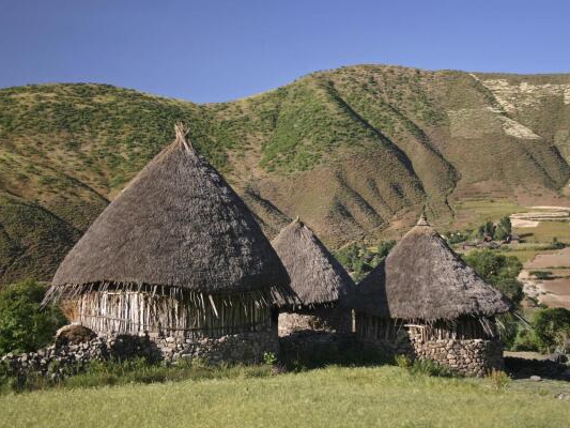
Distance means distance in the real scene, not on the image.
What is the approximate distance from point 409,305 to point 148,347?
26.3 ft

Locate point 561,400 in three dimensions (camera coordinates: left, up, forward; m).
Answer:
(-6.00, -4.04, 14.14)

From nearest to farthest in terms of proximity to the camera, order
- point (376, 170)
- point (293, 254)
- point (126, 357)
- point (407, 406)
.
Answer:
1. point (407, 406)
2. point (126, 357)
3. point (293, 254)
4. point (376, 170)

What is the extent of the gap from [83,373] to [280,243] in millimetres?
11123

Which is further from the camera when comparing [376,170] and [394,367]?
[376,170]

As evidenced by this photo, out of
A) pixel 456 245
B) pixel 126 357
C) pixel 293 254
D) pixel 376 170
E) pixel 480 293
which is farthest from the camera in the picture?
pixel 376 170

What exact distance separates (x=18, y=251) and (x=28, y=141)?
84.8ft

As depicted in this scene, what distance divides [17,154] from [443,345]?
5266cm

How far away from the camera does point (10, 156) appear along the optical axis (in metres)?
59.7

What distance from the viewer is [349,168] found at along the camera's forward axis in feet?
246

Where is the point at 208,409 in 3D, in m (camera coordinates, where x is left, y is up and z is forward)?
(1.42, -3.60, 11.97)

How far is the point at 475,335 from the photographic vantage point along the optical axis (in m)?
19.8

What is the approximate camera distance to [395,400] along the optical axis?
13.2 meters

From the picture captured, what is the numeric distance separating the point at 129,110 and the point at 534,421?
73276 mm

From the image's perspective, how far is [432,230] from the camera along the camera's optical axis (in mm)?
21726

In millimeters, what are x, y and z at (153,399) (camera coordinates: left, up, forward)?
(2572, -3629, 12668)

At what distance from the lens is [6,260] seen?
4240 centimetres

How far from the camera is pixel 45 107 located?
74832 millimetres

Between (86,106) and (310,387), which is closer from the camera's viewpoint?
(310,387)

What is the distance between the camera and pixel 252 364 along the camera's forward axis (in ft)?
56.7

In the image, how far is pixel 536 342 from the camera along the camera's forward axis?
31.7m

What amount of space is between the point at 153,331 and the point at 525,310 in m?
32.6

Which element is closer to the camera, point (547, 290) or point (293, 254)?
point (293, 254)
